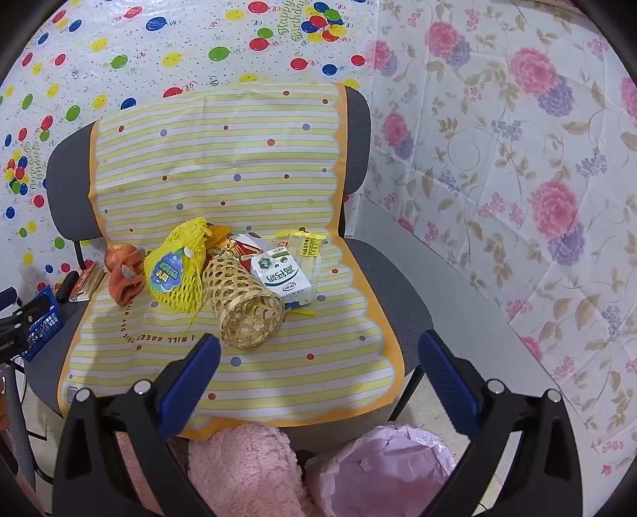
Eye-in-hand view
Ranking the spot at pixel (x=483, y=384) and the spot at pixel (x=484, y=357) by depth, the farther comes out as the spot at pixel (x=484, y=357).
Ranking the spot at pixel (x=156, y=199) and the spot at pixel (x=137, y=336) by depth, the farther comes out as the spot at pixel (x=156, y=199).
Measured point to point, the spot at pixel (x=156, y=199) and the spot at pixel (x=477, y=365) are 869 millimetres apart.
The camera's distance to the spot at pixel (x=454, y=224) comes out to 532 millimetres.
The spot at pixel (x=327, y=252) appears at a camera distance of 508 millimetres.
